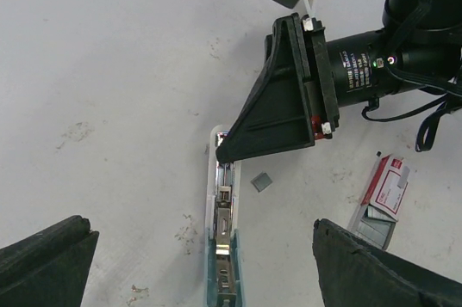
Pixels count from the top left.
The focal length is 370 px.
In this image, is the stapler at (224,263) less than 0.4 metres from the tips of the fingers?
Yes.
Would lining up on the staples at (262,181) mean heading right?
Yes.
Please estimate how far the staples at (262,181) lies ahead of the gripper tips along its pointing axis. (Unit: meters)
0.16 metres.
